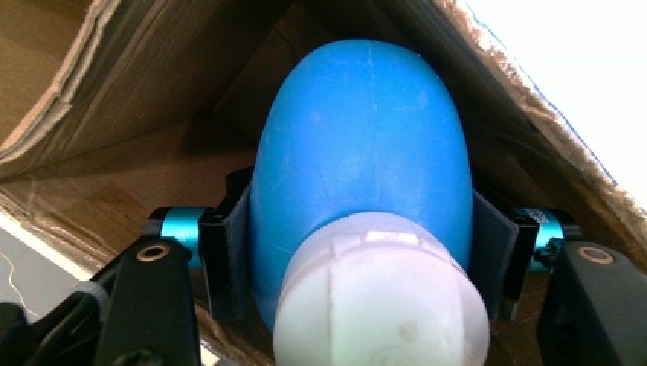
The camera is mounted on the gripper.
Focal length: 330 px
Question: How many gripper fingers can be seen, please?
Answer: Two gripper fingers.

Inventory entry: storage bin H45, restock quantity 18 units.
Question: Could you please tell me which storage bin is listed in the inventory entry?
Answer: Bin H45.

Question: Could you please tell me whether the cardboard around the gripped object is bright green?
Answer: No, the cardboard is brown.

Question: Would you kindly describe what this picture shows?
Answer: A two-fingered gripper is holding a rounded blue object with a white top inside a cardboard box.

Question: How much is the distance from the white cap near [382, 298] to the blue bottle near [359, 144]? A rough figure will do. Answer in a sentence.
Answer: Measured point to point, the white cap near [382, 298] and the blue bottle near [359, 144] are 38 millimetres apart.

